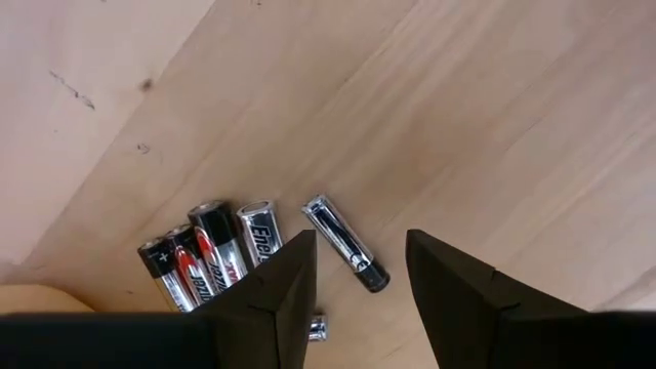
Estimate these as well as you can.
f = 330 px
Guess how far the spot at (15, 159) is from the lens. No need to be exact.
Approximately 4 in.
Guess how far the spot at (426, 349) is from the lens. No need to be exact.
Approximately 6 in.
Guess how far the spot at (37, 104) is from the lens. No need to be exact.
Approximately 4 in.
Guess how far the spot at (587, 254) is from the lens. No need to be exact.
Approximately 5 in.
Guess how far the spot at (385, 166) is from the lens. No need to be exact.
Approximately 5 in.
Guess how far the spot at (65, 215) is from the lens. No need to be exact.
Approximately 5 in.
